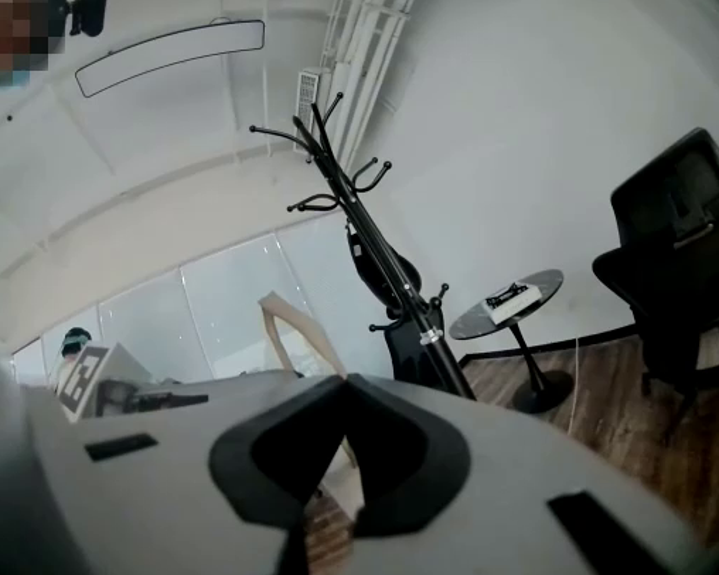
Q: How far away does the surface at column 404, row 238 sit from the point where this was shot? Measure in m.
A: Around 2.445 meters.
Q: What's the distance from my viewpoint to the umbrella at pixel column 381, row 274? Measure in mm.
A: Around 540 millimeters.
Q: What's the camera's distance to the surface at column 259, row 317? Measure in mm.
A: Around 1881 millimeters.
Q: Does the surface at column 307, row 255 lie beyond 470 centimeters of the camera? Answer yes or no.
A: No.
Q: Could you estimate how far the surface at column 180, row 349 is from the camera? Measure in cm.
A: Around 157.1 centimeters.
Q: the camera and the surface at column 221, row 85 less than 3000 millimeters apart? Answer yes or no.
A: Yes.
